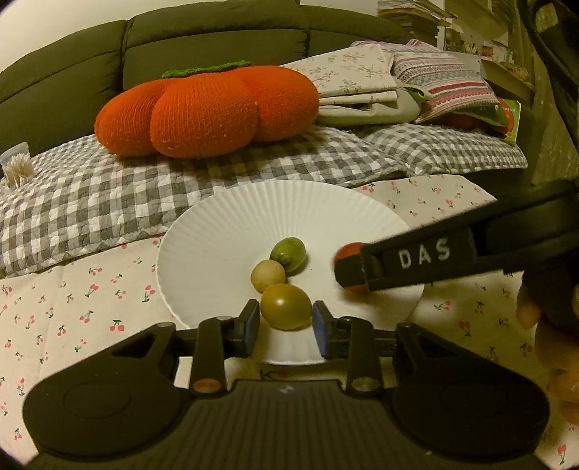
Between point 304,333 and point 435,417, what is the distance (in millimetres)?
115

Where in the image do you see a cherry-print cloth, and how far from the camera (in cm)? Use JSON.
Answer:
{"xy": [72, 289], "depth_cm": 21.1}

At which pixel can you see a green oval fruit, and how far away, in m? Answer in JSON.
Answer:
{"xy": [287, 253], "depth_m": 0.217}

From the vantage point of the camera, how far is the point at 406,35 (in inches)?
30.93

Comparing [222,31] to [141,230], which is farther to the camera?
[222,31]

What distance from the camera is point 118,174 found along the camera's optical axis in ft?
0.919

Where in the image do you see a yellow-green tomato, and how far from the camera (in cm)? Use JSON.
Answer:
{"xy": [286, 306], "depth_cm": 14.8}

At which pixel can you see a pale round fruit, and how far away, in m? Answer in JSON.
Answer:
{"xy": [268, 274], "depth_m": 0.199}

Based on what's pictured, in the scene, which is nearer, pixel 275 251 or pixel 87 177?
pixel 275 251

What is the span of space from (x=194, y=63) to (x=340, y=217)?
67.8cm

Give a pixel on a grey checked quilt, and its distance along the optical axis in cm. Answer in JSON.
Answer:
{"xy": [89, 203], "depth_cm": 25.0}

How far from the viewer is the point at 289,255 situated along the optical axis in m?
0.218

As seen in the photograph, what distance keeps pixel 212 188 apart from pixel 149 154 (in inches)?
4.08

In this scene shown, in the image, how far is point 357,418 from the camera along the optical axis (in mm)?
48

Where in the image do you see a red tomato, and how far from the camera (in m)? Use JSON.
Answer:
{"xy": [347, 253], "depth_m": 0.173}

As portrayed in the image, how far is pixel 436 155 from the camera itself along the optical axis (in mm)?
400

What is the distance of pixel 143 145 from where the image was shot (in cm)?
27.0

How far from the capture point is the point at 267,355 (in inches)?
5.26

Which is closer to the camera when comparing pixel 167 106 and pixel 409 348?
pixel 409 348

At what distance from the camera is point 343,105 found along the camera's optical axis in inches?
19.54

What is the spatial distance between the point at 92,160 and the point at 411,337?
0.445 metres

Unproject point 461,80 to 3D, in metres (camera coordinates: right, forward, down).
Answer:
(0.434, 0.469, -0.403)

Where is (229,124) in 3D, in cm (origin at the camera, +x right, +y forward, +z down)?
(-6.2, 27.0, -13.0)
